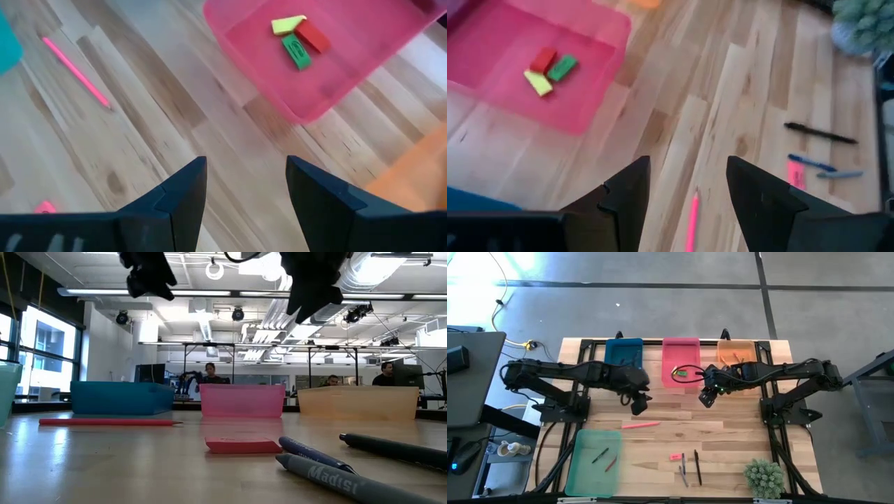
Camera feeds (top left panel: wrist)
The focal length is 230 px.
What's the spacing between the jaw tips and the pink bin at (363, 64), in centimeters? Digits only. 27.6
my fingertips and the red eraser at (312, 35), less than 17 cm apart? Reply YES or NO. NO.
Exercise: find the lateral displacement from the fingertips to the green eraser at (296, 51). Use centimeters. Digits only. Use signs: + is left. -8.3
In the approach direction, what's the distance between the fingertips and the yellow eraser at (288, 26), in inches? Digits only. 9.6
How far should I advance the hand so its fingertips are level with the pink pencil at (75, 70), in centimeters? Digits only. 25.2
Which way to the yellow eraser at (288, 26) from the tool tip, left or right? right
